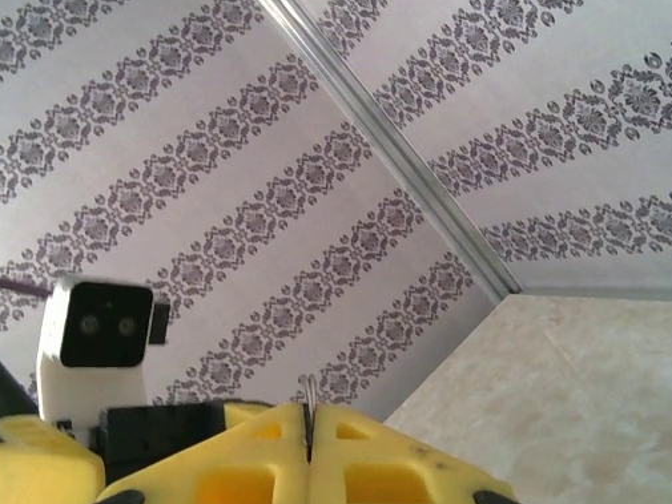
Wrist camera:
**I need to know which is nearer the camera, pixel (453,302) or pixel (103,439).**
Pixel (103,439)

**Which has the larger distance to the camera, pixel (170,112) or pixel (566,53)?**
Pixel (170,112)

**Does the gap between the lens and pixel (180,335) exceed 130 cm? (Y/N)**
N

**From the camera, how far is pixel (423,164)?**
82.7 cm

